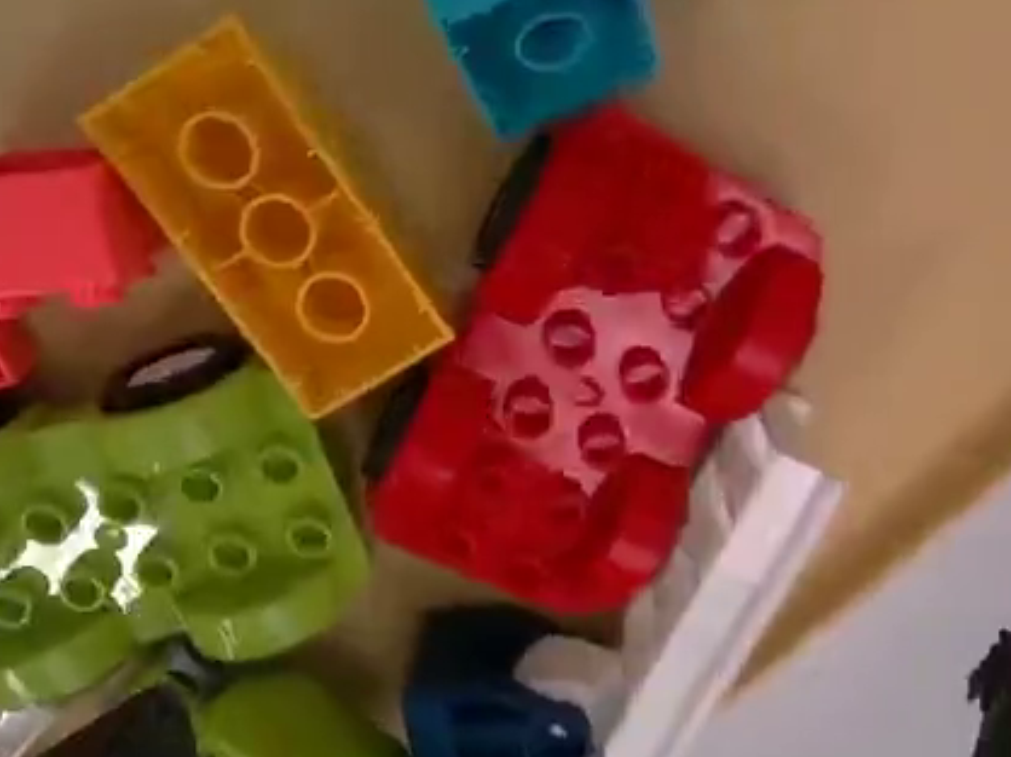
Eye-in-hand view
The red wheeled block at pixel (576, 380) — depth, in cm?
17.7 cm
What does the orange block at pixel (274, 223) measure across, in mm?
33 mm
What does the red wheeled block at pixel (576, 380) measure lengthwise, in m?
0.094 m
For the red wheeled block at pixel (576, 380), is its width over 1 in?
yes
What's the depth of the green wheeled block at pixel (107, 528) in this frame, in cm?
18.5 cm
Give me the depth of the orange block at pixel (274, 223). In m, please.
0.166 m
